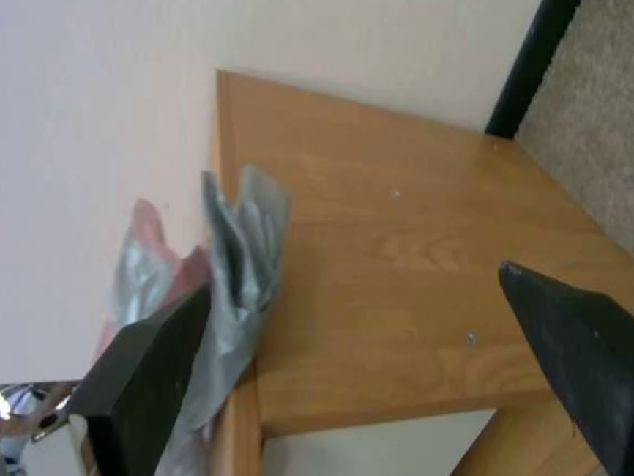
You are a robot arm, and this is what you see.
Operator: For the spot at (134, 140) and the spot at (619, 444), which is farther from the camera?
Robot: The spot at (134, 140)
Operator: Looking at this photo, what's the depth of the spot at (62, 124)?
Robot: 40.2 centimetres
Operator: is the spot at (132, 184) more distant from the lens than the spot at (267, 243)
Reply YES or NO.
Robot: YES
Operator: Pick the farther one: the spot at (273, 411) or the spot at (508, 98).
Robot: The spot at (508, 98)
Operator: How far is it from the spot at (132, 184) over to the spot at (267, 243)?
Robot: 35.1 centimetres
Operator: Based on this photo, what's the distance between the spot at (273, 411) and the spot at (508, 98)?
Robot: 51.6 centimetres
